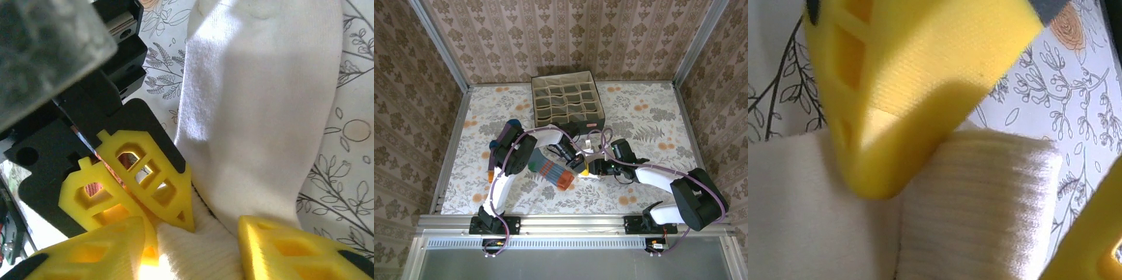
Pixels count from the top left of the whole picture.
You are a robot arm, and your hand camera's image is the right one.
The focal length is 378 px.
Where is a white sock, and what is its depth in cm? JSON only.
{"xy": [978, 222], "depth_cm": 8.3}
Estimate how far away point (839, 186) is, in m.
0.098
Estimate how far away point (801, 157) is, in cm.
9.3
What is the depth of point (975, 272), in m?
0.082
